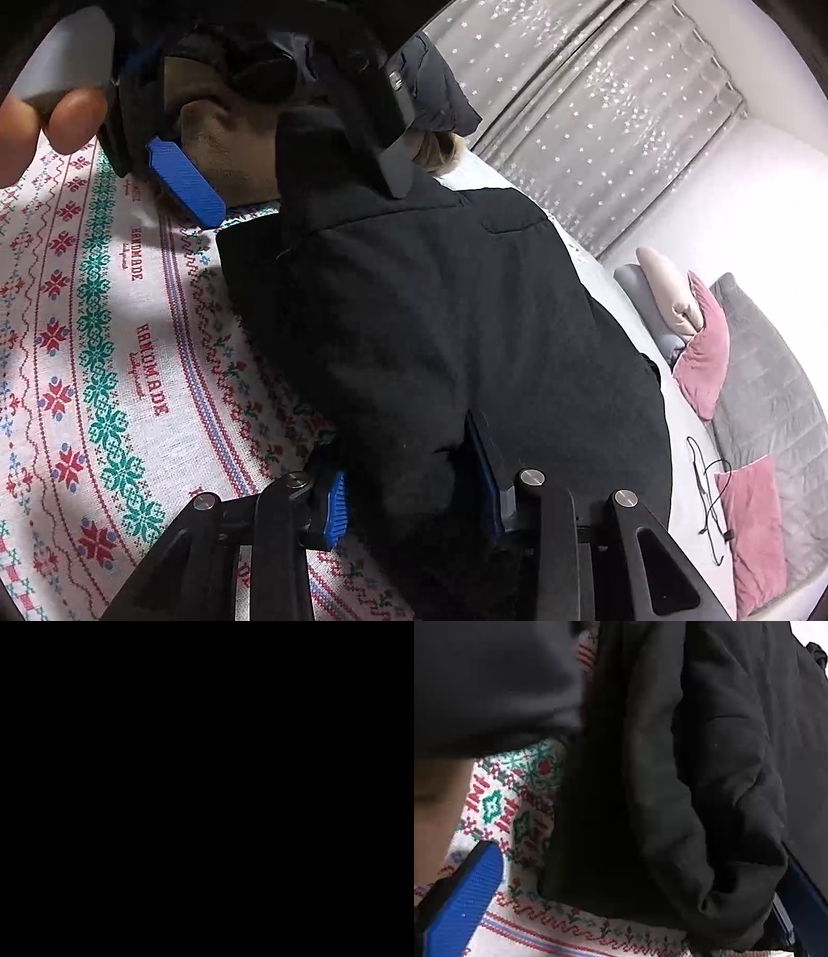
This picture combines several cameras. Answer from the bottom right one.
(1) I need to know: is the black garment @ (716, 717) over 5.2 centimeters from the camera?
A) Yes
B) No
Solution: A)
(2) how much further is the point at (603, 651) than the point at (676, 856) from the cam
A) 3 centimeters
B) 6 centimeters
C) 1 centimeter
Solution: B)
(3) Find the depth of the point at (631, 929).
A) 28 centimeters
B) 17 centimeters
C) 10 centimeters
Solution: B)
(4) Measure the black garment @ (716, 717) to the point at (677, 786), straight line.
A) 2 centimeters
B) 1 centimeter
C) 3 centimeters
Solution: C)
